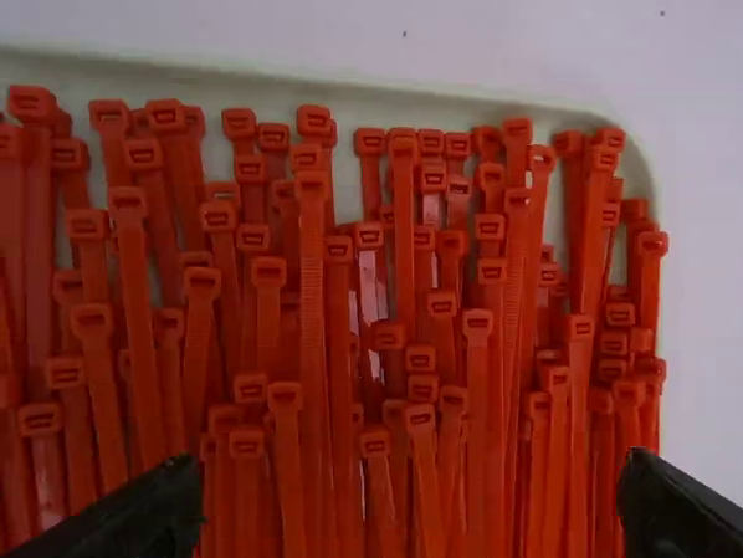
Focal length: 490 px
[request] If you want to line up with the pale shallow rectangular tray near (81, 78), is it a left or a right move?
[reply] Left for the pale shallow rectangular tray near (81, 78).
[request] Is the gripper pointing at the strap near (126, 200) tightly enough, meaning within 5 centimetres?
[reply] No
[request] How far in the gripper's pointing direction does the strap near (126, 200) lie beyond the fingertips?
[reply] Around 56 millimetres to go.
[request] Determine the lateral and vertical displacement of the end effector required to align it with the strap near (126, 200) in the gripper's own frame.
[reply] The gripper should go 75 millimetres left and 41 millimetres up.
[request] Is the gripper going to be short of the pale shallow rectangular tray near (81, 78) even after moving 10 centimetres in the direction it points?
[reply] No
